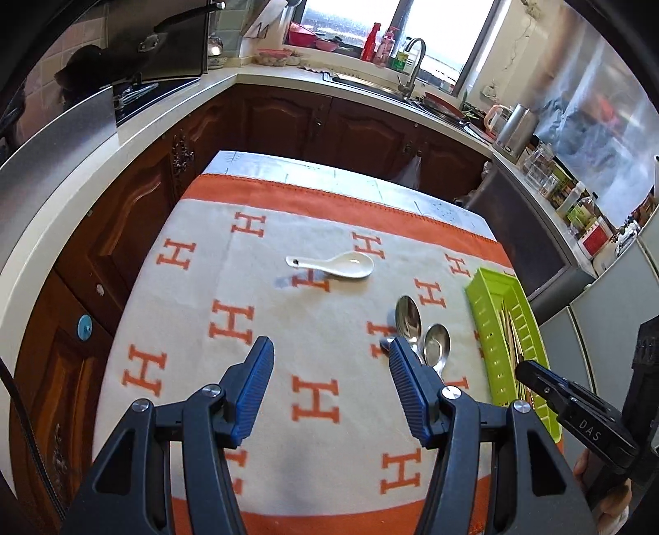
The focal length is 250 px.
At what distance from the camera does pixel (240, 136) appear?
Around 0.820 m.
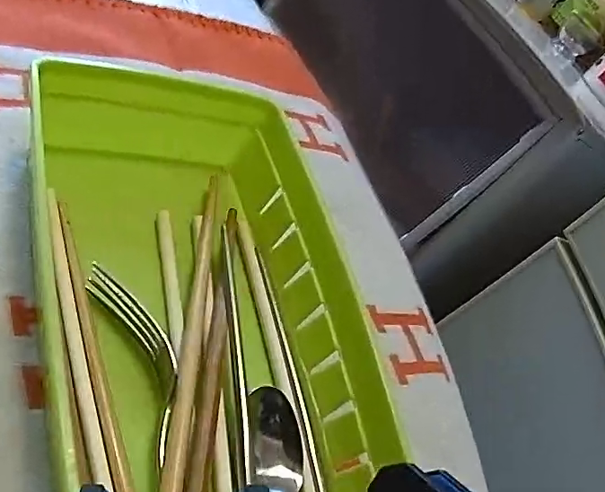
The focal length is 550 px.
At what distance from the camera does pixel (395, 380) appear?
Around 0.268 m.
